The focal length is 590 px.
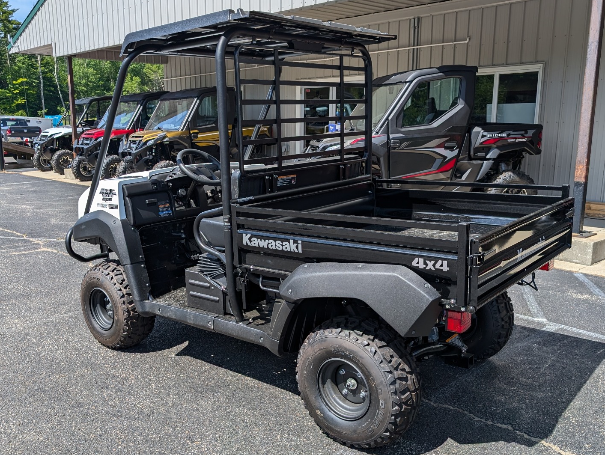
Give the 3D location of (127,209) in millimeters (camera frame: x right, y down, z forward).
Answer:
(-1224, -122, 4085)

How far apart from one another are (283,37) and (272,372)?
7.20 ft

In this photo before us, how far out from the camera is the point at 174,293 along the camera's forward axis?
4.18m

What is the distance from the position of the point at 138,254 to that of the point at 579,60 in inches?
324

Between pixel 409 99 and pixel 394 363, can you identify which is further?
pixel 409 99

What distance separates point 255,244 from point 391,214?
159 centimetres

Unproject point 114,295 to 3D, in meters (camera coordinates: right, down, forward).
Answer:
(-1.34, 0.49, 4.13)

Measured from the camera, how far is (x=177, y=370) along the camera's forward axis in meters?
4.03

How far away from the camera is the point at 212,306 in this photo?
12.2 feet

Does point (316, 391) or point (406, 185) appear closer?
point (316, 391)

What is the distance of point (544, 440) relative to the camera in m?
3.15

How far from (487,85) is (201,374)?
855cm

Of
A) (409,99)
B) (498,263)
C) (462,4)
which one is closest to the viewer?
(498,263)

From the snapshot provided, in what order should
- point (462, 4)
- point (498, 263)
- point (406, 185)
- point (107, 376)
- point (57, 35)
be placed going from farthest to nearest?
point (57, 35), point (462, 4), point (406, 185), point (107, 376), point (498, 263)

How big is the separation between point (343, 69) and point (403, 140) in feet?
13.5

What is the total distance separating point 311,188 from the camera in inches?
155

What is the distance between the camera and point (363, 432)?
2960 millimetres

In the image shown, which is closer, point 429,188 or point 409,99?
point 429,188

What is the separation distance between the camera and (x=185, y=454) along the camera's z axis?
3.00 m

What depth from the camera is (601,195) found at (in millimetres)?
9596

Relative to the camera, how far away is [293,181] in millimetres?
3931

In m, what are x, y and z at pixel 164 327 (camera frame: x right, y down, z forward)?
(-1.16, 0.84, 4.87)

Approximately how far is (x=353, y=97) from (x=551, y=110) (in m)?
6.63
